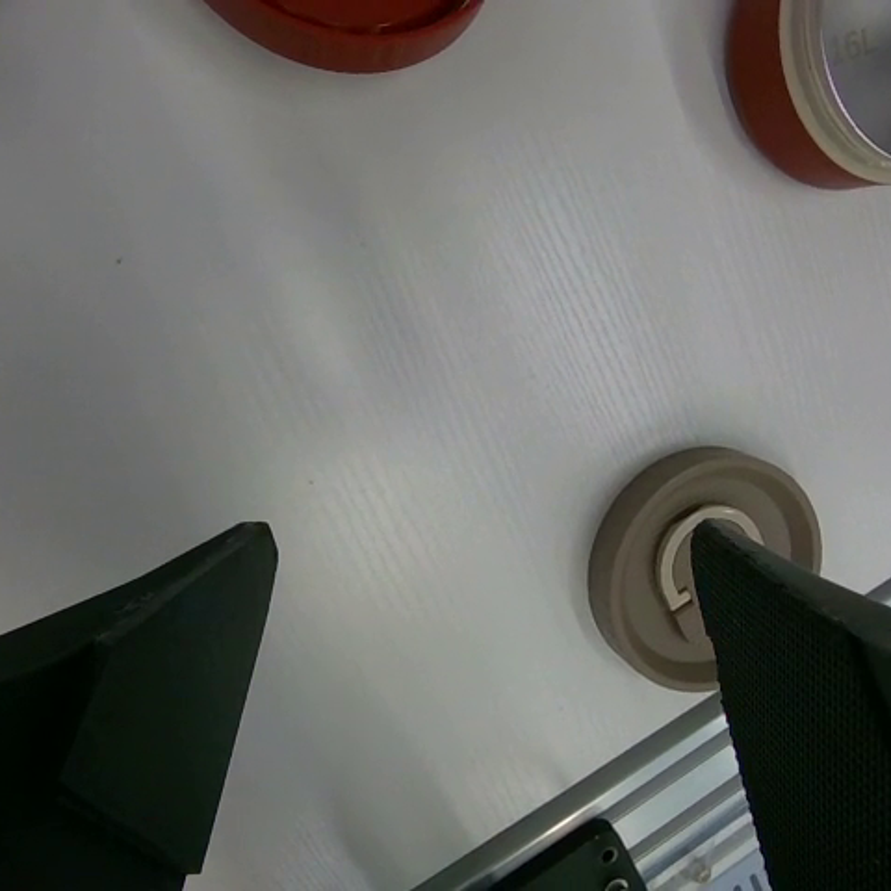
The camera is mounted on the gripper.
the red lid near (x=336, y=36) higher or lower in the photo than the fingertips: higher
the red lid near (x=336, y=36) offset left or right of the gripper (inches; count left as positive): 1.7
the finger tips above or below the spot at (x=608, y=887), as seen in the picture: above
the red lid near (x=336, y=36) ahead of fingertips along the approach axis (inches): 6.1
